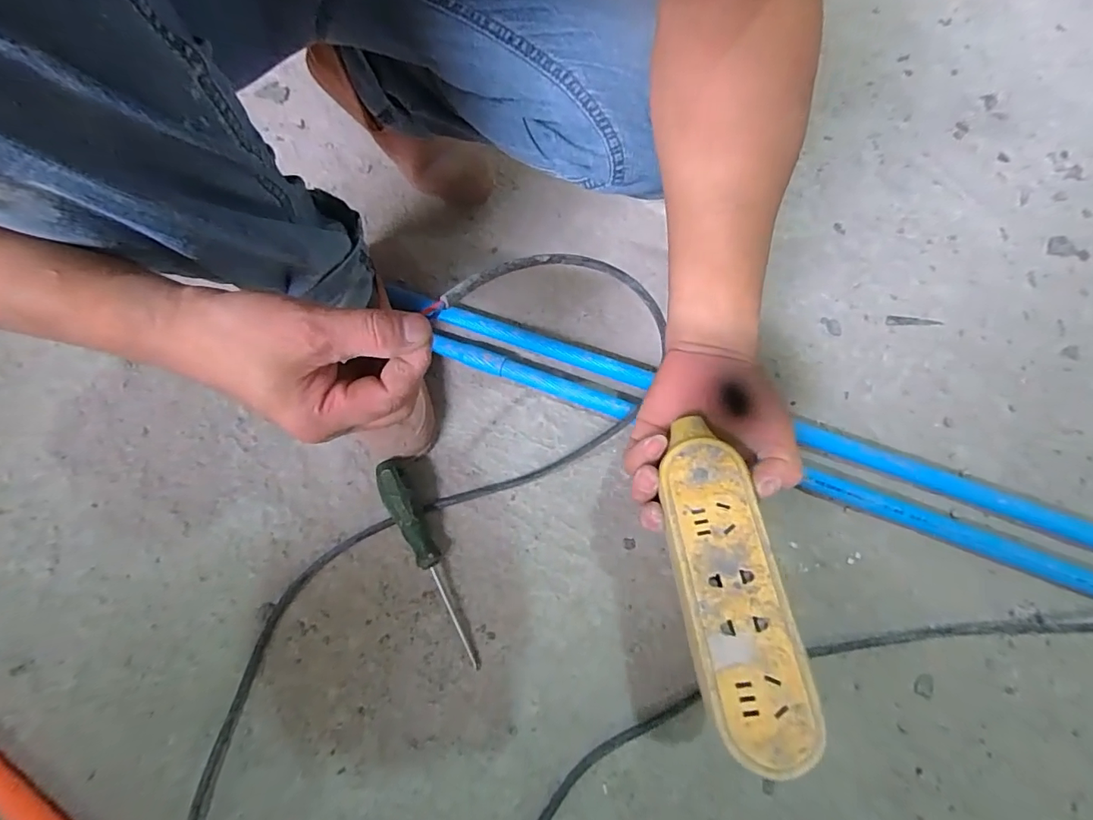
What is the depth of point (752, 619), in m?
0.270
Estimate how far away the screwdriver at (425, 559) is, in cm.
45.6
